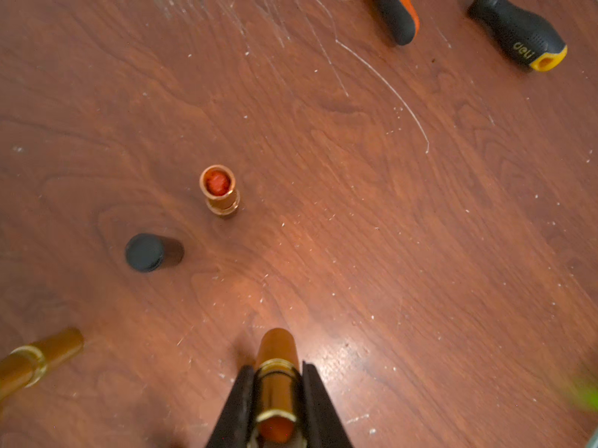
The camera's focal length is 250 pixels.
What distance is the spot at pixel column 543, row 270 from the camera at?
approx. 247 mm
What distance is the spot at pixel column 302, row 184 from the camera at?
approx. 201 mm
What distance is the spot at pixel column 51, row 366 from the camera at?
approx. 129 mm
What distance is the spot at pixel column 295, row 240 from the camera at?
approx. 196 mm
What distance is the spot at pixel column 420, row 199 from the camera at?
approx. 224 mm
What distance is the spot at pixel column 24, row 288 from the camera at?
approx. 152 mm
